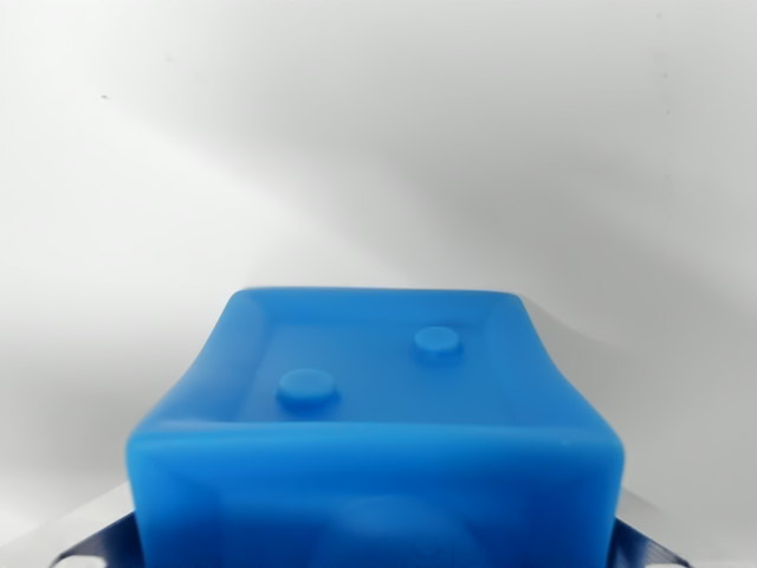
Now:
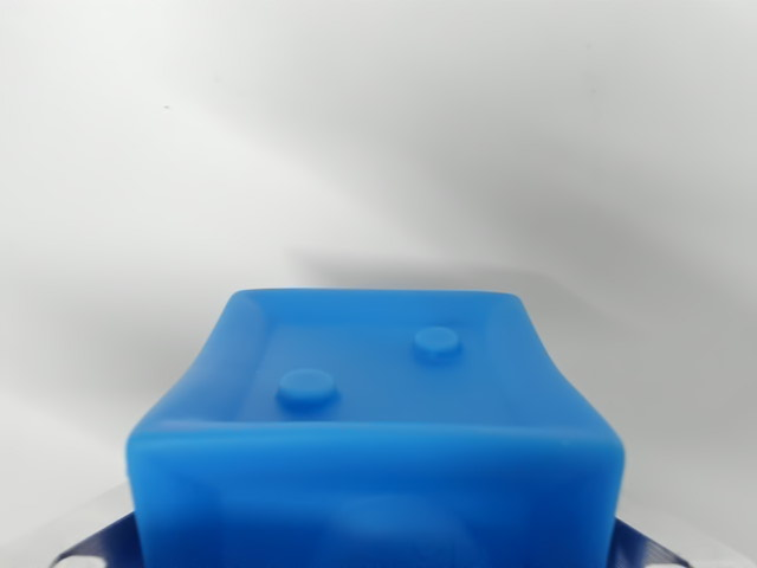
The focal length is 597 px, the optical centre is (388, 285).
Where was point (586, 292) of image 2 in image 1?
[647, 336]
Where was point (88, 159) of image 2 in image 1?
[2, 166]
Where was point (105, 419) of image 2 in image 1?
[38, 491]
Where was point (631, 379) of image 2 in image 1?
[701, 443]
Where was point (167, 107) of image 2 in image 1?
[102, 97]
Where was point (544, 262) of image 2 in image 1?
[595, 297]
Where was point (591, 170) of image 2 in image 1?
[660, 180]
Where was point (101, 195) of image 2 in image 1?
[20, 213]
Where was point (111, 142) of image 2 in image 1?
[31, 144]
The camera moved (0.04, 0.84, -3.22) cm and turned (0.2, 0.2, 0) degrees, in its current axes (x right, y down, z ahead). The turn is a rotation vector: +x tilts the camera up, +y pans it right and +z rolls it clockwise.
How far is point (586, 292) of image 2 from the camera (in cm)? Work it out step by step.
Match in image 1: (647, 336)
Lens distortion: small
Without the rotation = (647, 336) rotated by (-0.2, -0.2, 0) degrees = (645, 338)
Shift in x = 645 - 586 = 59 px
Pixels from centre = 645 - 388 = 257 px
Depth = (focal length * move right - pixels from centre * move ahead) / shift = (597 * 0.04 - 257 * (-3.22)) / 59 = (23.88 - (-827.54)) / 59 = 851.42 / 59 = 14.4 cm
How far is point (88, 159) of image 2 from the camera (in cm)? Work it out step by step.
Match in image 1: (2, 166)
Lens distortion: small
Without the rotation = (2, 166) rotated by (-0.2, -0.2, 0) degrees = (-1, 168)
Shift in x = -1 - 88 = -89 px
Pixels from centre = -1 - 388 = -389 px
Depth = (focal length * move right - pixels from centre * move ahead) / shift = (597 * 0.04 - (-389) * (-3.22)) / (-89) = (23.88 - 1252.58) / (-89) = -1228.7 / (-89) = 13.8 cm
